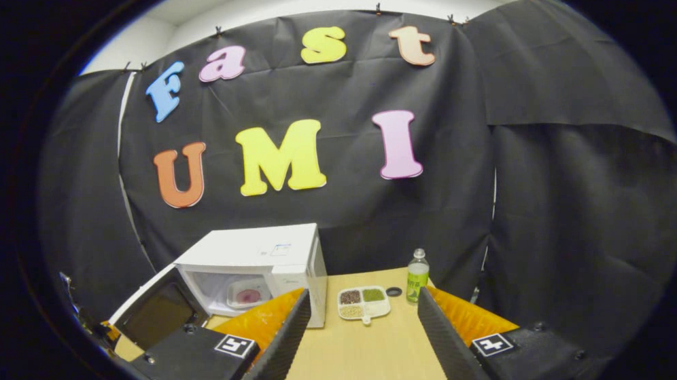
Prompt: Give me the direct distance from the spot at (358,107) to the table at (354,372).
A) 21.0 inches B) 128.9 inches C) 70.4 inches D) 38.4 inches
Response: D)

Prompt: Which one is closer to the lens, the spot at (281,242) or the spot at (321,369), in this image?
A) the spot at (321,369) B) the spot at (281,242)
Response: A)

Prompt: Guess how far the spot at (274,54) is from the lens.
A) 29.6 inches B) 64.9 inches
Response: A)

